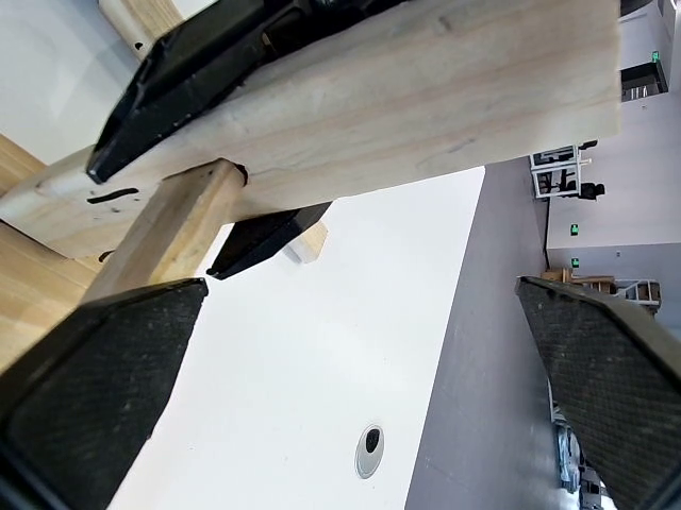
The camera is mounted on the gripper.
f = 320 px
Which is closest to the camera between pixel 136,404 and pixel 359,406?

pixel 136,404

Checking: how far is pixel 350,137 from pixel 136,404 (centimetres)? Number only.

8.2

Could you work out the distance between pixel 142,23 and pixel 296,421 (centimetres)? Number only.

30.4

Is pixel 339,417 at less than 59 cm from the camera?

Yes

